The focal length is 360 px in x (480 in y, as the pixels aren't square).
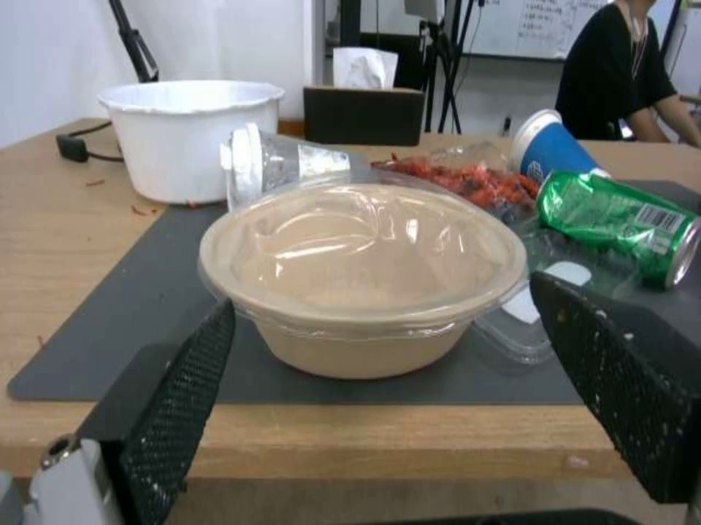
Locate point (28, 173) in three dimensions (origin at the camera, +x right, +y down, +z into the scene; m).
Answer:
(-0.456, -0.099, 0.498)

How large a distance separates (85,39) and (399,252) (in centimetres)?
77.5

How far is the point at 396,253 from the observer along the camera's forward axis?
27.1cm

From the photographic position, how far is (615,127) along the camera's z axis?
1.63 metres

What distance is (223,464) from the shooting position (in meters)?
0.20

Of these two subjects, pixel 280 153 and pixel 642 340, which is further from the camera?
pixel 280 153

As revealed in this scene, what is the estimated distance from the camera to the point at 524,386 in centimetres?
24.0

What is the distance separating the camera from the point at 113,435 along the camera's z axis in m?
0.07

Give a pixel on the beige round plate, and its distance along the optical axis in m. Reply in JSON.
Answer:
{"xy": [362, 273], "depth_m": 0.264}

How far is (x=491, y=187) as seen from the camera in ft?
1.50

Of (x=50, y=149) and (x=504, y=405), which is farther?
(x=50, y=149)

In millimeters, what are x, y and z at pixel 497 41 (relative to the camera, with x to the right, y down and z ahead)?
(991, -1130, 2351)

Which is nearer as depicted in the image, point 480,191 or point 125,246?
point 125,246

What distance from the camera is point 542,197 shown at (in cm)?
40.2

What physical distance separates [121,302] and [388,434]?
23.5cm

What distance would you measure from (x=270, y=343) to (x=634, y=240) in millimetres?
348

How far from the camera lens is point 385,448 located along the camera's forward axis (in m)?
0.20

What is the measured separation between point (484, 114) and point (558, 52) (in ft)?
1.82
